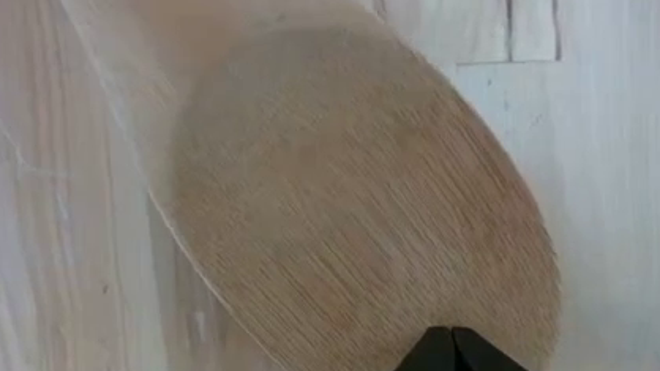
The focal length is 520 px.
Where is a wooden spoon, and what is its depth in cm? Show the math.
Pixel: (341, 194)
Edges: (186, 250), (438, 73)
Size in pixels = √((438 − 186)² + (250 − 73)²) = 308 px
Real size ≈ 6.1 cm
Distance from the camera = focal length × real size ÷ size in pixels = 520 × 6.1 ÷ 308 = 10.3 cm
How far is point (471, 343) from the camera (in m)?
0.094
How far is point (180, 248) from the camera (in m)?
0.104
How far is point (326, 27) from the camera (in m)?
0.099
